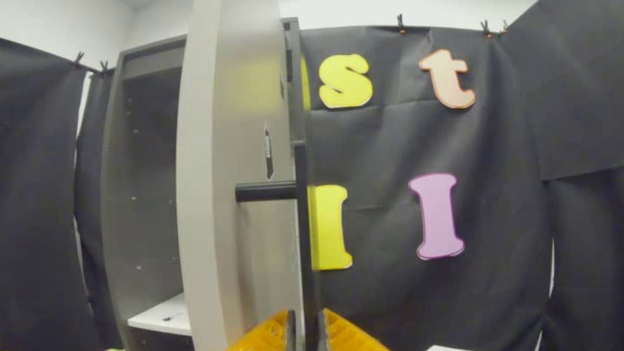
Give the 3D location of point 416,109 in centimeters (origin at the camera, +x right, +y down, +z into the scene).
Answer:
(34.0, -24.6, 92.8)

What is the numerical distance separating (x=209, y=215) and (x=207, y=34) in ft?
0.305

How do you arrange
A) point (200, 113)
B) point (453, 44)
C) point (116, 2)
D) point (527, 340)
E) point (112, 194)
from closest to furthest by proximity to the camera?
point (200, 113) → point (112, 194) → point (527, 340) → point (453, 44) → point (116, 2)

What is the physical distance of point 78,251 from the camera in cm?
82.0

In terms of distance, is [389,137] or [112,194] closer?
[112,194]

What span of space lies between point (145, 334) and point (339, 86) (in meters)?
0.978

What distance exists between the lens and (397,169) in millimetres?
903

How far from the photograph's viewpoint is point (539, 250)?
2.386 feet

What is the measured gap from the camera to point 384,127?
94.7 centimetres

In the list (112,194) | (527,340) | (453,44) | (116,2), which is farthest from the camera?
(116,2)

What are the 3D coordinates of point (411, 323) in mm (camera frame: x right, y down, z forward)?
(312, 510, 799)

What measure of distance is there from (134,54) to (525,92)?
110.6 cm

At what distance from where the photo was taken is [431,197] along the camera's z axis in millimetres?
856

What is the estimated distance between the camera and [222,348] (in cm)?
9.4

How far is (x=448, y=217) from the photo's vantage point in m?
0.832

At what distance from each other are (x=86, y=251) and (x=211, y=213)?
1062 mm

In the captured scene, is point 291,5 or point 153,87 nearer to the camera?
point 153,87

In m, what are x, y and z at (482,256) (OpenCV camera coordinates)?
(0.520, 0.268, 0.787)

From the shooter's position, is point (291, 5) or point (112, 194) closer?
point (112, 194)

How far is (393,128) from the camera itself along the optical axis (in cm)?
93.5

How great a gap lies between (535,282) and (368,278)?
56.0 cm

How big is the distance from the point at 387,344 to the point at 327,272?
1.114 feet

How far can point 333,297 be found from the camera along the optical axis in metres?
0.847
